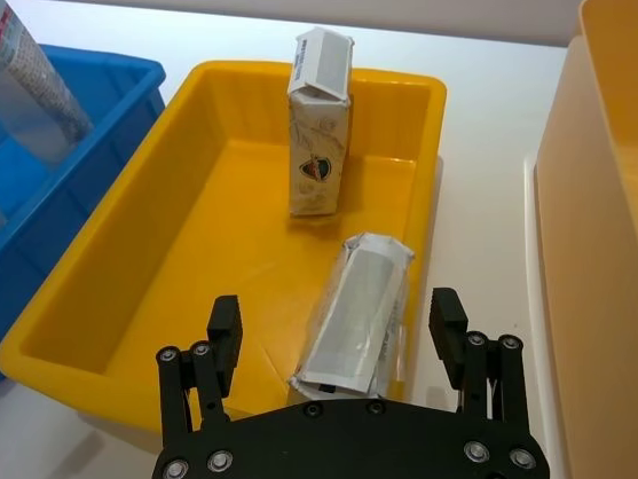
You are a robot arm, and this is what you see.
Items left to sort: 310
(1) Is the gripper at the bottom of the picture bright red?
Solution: No, it's black.
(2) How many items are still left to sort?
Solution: 310 items.
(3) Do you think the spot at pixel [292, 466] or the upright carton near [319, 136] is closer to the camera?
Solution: the spot at pixel [292, 466]
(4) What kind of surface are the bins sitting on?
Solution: A plain white surface.
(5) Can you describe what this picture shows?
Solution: A black two-fingered gripper is positioned over a yellow bin holding two carton-like packages, with a blue bin to the left and part of an orange container to the right.
